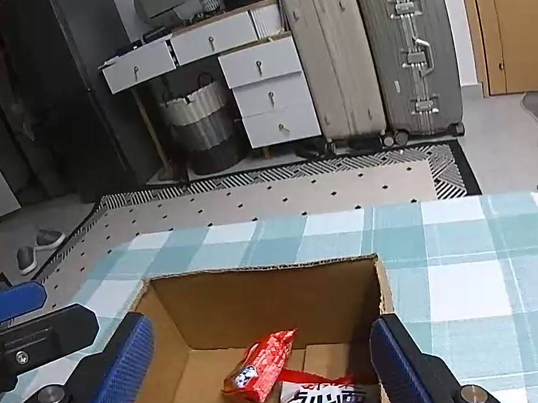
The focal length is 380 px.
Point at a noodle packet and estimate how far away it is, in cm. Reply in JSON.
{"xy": [252, 378], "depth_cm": 25.7}
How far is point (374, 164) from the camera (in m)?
1.496
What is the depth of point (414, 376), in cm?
8.2
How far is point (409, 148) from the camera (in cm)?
152.2
